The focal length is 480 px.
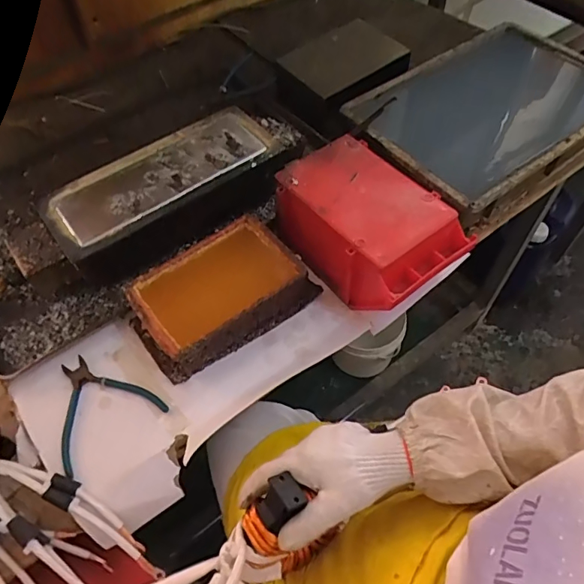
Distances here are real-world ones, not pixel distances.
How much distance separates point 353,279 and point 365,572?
32.1 cm

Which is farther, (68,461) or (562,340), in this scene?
(562,340)

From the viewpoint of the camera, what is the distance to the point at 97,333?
2.104 feet

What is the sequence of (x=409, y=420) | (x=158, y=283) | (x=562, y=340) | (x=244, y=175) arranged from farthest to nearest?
(x=562, y=340) → (x=244, y=175) → (x=158, y=283) → (x=409, y=420)

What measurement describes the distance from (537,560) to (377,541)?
0.235 m

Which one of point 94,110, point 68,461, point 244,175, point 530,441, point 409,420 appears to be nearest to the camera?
point 530,441

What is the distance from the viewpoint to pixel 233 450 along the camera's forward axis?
0.637m

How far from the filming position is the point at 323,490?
42.5 cm

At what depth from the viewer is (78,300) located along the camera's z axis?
671 mm

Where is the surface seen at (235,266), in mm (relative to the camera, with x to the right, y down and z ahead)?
(-74, -34, 627)

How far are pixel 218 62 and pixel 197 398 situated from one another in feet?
2.387

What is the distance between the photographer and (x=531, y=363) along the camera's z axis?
143.3 cm

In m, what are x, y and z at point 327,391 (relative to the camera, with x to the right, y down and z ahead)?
(0.106, 0.297, 1.426)

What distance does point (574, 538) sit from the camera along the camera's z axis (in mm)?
245

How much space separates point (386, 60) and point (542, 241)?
0.699 meters

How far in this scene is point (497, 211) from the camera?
748mm

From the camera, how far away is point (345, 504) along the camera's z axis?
0.415 meters

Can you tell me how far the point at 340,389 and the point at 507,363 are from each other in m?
0.513

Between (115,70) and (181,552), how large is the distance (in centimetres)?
105.2

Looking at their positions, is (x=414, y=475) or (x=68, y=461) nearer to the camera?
(x=414, y=475)

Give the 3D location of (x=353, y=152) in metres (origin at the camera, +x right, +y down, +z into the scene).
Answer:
(0.086, -0.194, 0.661)

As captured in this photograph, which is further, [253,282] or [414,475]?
[253,282]

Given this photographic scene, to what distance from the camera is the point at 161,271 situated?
620mm
